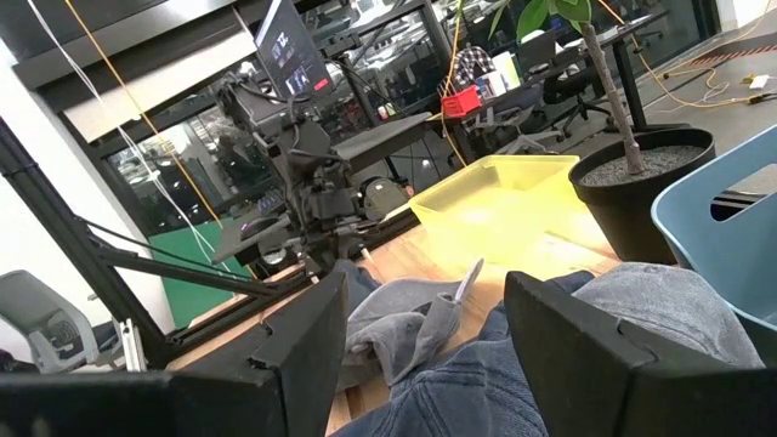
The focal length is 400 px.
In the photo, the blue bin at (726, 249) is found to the right of the gripper.
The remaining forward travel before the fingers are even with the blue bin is 14cm.
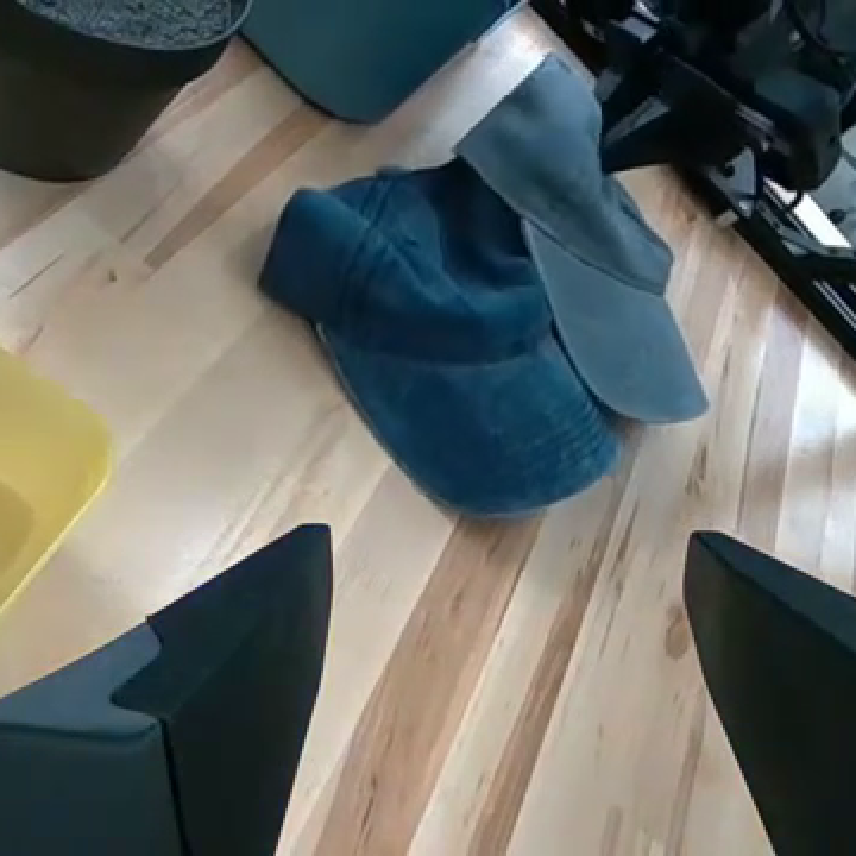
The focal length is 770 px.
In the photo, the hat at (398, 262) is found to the left of the gripper.
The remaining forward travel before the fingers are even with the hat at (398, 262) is 26cm.
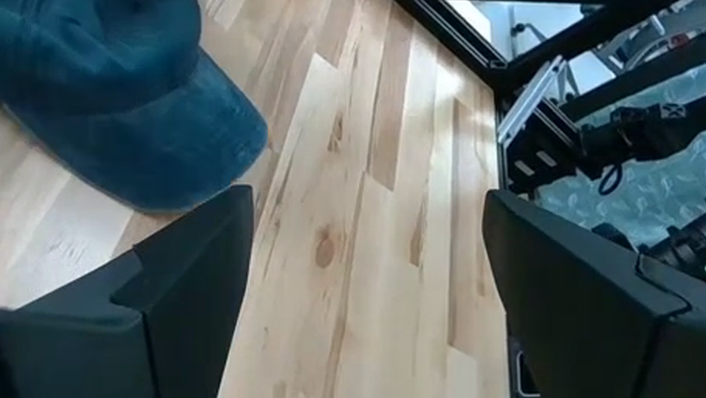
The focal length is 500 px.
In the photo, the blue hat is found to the left of the gripper.
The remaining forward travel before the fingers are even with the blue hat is 20cm.
